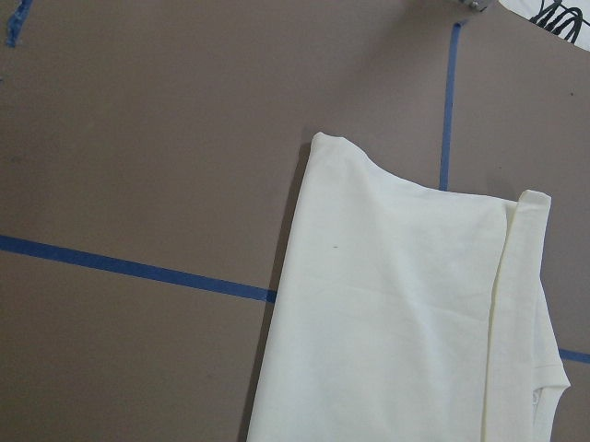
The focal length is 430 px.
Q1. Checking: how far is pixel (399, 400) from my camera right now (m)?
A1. 0.367 m.

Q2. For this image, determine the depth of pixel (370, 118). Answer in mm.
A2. 421 mm.

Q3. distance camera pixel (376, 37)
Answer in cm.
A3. 44.5 cm.

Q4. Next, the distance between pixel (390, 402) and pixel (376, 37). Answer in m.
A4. 0.355 m.

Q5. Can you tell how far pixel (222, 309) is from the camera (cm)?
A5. 33.3 cm.

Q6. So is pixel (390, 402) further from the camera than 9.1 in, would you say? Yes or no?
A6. Yes.

